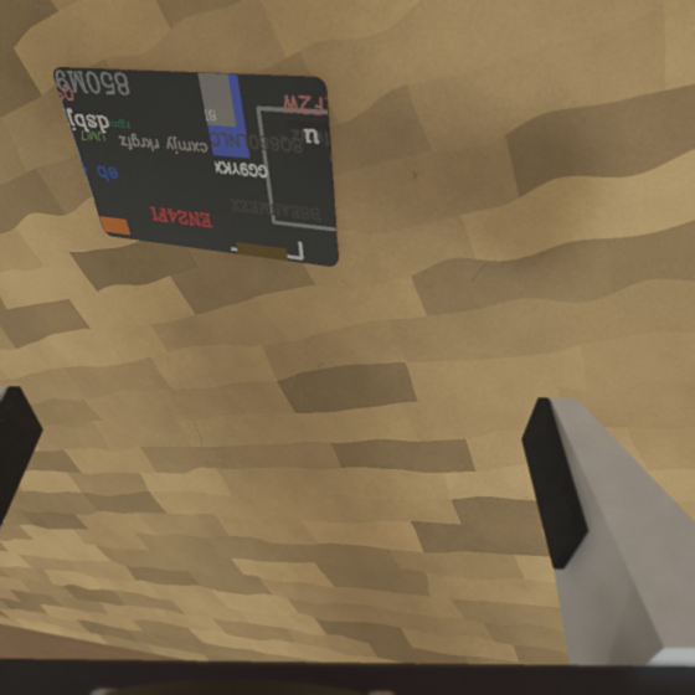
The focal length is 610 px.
Relative to the spot at <524, 171>, the spot at <483, 575> is further back by 10 cm.
The camera is separated from the card at <207, 159> by 18 cm.
The distance from the camera to the spot at <267, 260> is 19 cm.
Relative to the camera, the spot at <466, 72> sits at a depth of 14 cm.
The camera is separated from the spot at <425, 535> by 25 cm.
From where the picture was taken, the spot at <463, 349> is about 19 cm away.
